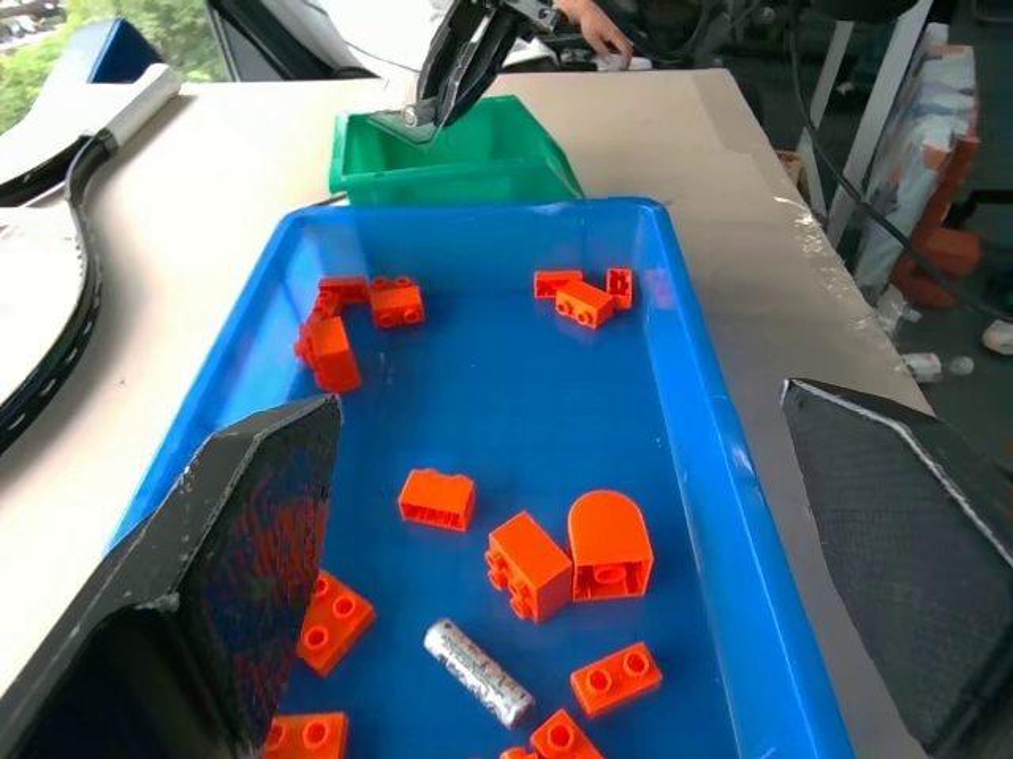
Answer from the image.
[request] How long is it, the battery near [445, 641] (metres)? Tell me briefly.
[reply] About 0.04 m.
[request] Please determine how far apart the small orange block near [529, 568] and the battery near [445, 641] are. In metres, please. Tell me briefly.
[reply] Around 0.04 m.
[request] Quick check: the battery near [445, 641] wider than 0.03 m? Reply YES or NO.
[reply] NO
